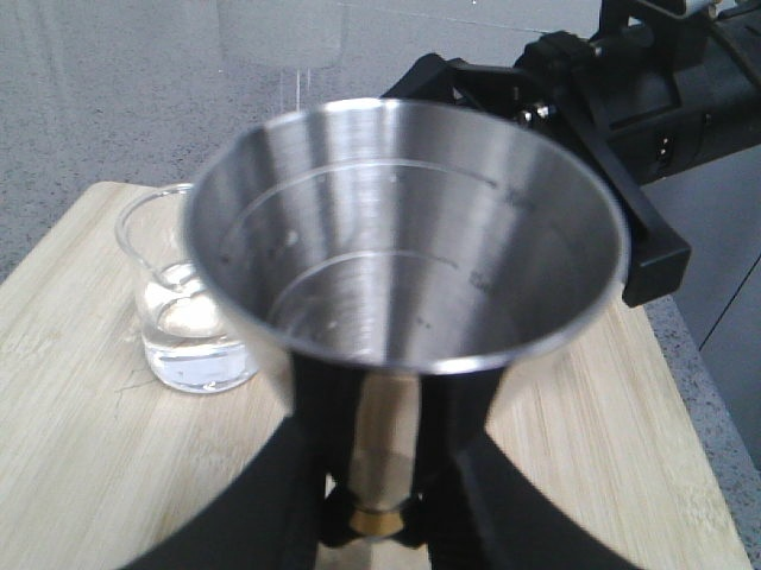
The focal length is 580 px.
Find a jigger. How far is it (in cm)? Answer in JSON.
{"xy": [395, 249], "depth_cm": 11.1}
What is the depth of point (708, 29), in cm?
20.9
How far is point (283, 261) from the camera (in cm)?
10.1
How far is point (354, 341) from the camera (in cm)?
11.8
